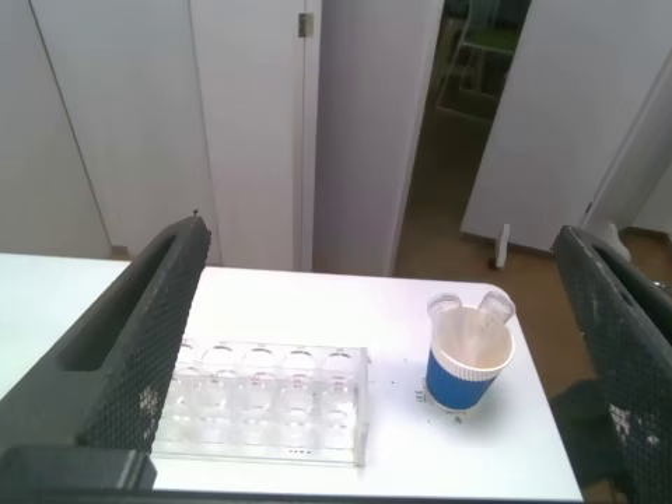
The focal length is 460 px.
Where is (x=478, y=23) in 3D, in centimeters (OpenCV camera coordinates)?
(83.1, -133.7, 263.9)

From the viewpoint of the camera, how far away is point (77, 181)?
144.4cm

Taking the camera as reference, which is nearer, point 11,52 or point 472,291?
point 472,291

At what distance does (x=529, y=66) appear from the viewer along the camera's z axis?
132.5 centimetres

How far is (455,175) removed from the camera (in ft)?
7.04

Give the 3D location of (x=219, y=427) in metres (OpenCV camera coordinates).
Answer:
(-0.101, 0.153, 0.394)

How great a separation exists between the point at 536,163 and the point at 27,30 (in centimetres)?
150.9

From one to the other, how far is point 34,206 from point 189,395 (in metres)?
1.31

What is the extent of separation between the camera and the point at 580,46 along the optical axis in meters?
1.25

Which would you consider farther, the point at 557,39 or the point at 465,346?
the point at 557,39

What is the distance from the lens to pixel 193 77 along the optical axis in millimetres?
1214

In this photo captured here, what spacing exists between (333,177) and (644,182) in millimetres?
1207

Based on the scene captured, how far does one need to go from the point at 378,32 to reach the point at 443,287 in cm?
69.3

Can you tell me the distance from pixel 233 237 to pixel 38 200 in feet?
1.95

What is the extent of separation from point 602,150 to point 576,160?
80 mm

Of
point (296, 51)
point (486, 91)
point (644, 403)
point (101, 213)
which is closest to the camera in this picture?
point (644, 403)

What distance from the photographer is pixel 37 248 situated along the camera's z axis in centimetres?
147.9

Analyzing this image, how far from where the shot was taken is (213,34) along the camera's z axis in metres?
1.08

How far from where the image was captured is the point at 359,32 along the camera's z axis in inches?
41.06

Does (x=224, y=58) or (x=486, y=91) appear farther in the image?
(x=486, y=91)

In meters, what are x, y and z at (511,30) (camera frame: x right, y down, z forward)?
(1.038, -1.309, 2.660)

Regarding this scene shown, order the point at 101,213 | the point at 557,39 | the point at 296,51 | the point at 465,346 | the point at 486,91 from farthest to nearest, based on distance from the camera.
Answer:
1. the point at 486,91
2. the point at 101,213
3. the point at 557,39
4. the point at 296,51
5. the point at 465,346

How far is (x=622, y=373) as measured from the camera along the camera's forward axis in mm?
90
